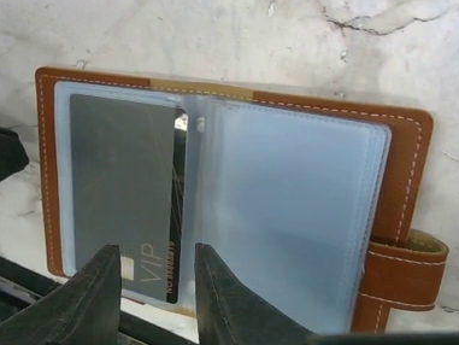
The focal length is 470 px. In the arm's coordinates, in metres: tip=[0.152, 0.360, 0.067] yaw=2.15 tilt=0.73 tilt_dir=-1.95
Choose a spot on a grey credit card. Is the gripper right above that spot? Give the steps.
Grey credit card: at (128, 145)
Spot straight below the gripper: (208, 215)
Error right in the image ≈ -0.035 m
Error up in the image ≈ 0.025 m
Image right, in the arm's axes = (cos(yaw), sin(yaw)) = (cos(2.15), sin(2.15)) = (-0.547, 0.837)
Image up, in the arm's axes = (-sin(yaw), cos(yaw)) = (-0.837, -0.547)
Move = error right · image right + error up · image up = -0.035 · (-0.547, 0.837) + 0.025 · (-0.837, -0.547) = (-0.002, -0.043) m
Goal = tip + move = (0.152, 0.360) + (-0.002, -0.043) = (0.150, 0.317) m
Length of the move = √((-0.002)² + (-0.043)²) = 0.043 m
Lined up (within 0.02 m)? 0.043 ≥ 0.02, so no
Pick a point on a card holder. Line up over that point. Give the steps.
Card holder: at (404, 259)
Spot straight below the gripper: (208, 215)
Error right in the image ≈ 0.071 m
Error up in the image ≈ -0.003 m
Image right, in the arm's axes = (cos(yaw), sin(yaw)) = (cos(2.15), sin(2.15)) = (-0.547, 0.837)
Image up, in the arm's axes = (-sin(yaw), cos(yaw)) = (-0.837, -0.547)
Move = error right · image right + error up · image up = 0.071 · (-0.547, 0.837) + (-0.003) · (-0.837, -0.547) = (-0.036, 0.061) m
Goal = tip + move = (0.152, 0.360) + (-0.036, 0.061) = (0.116, 0.421) m
Length of the move = √((-0.036)² + 0.061²) = 0.071 m
Lined up to begin with (within 0.02 m)? 0.071 ≥ 0.02, so no
